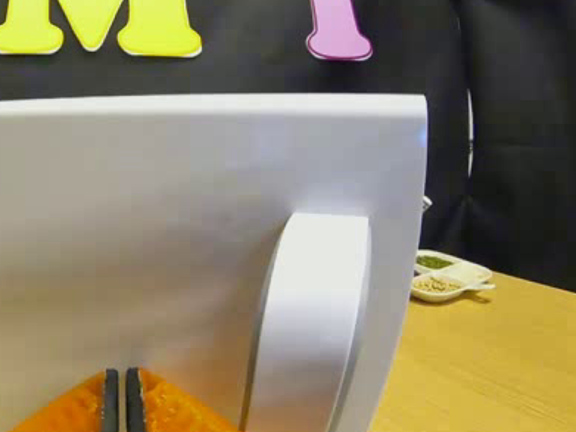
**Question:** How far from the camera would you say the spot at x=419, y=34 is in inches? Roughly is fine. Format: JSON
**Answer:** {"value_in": 42}

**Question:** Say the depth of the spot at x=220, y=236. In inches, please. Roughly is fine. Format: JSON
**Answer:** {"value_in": 6}

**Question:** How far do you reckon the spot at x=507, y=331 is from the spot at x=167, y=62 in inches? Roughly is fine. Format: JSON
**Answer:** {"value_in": 26}

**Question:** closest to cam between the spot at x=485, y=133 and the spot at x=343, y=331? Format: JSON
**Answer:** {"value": "spot at x=343, y=331"}

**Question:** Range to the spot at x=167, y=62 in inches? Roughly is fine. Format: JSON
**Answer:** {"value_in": 28}

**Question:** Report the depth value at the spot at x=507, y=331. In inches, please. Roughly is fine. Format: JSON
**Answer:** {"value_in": 20}

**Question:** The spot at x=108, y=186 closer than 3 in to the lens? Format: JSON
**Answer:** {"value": false}

